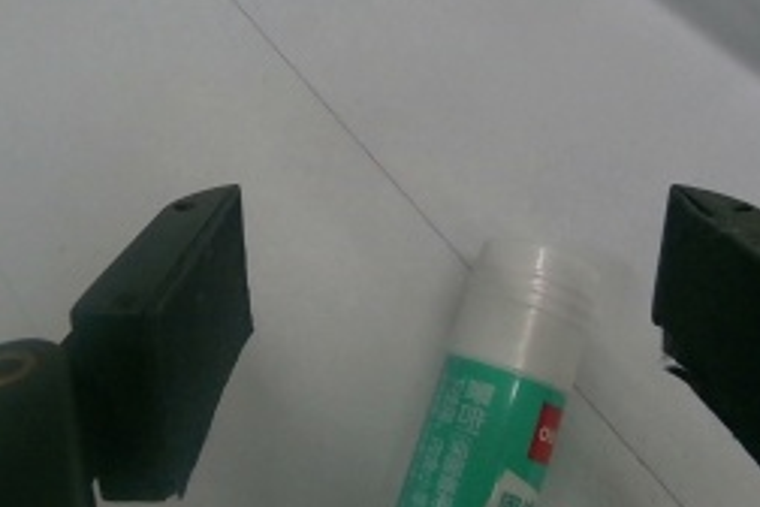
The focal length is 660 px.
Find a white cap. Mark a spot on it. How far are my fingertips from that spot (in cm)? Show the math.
Where the fingertips would meet: at (445, 230), depth ≈ 11.2 cm
White cap: at (526, 312), depth ≈ 12.5 cm
Ahead = object depth - fingertip depth = 12.5 - 11.2 = 1.3 cm
Right of the fingertips ≈ 1.6 cm
Down from the fingertips ≈ 1.6 cm
Total distance = √(ahead² + right² + down²) = √(1.3² + 1.6² + 1.6²) = 2.6 cm
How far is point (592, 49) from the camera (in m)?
0.171
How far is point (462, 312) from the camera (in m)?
0.132
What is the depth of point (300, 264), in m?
0.160
